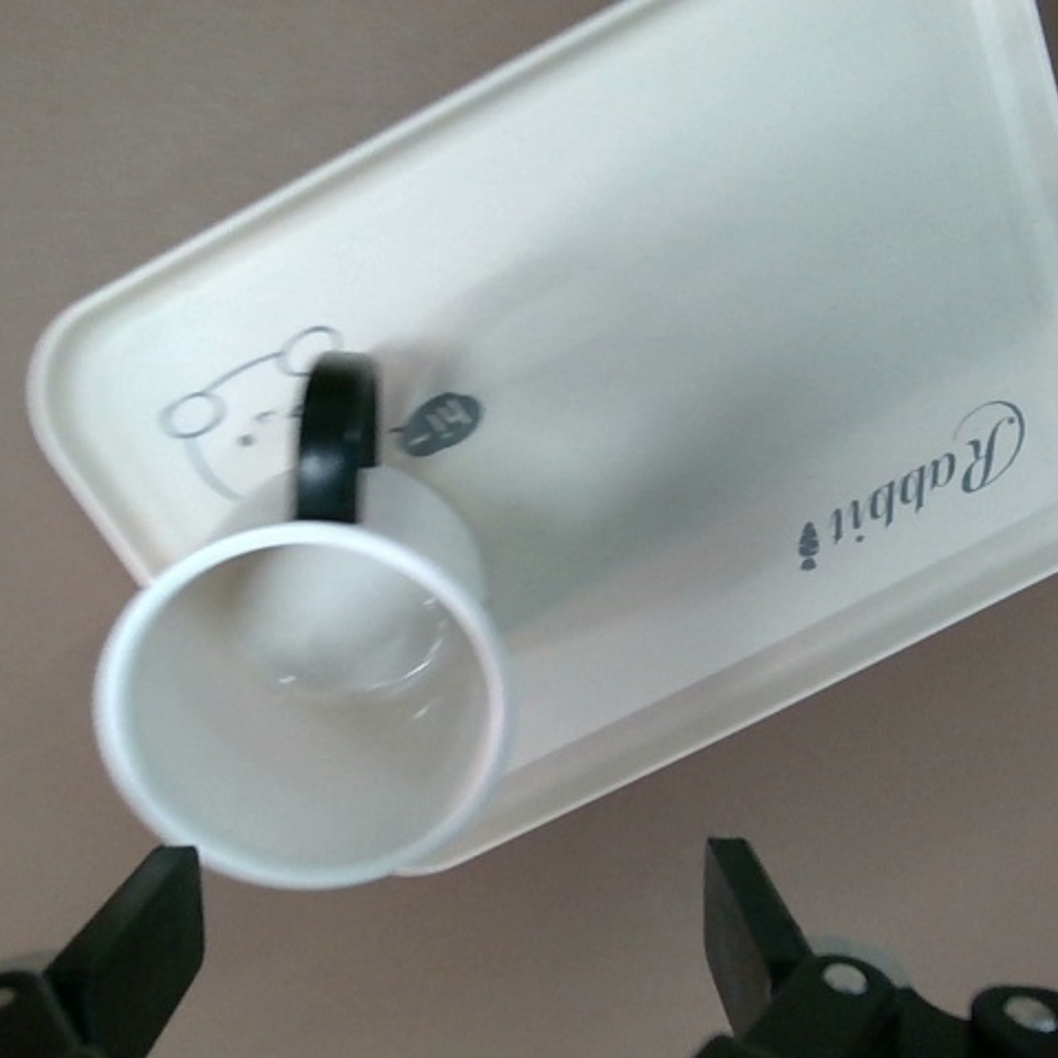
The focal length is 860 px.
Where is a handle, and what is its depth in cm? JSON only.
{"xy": [336, 424], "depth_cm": 19.5}
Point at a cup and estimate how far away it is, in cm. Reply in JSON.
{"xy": [300, 695], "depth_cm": 28.5}
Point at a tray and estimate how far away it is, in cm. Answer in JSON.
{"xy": [728, 298], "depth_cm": 26.4}
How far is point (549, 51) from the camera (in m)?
0.237
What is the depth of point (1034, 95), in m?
0.252
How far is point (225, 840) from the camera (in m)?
0.217
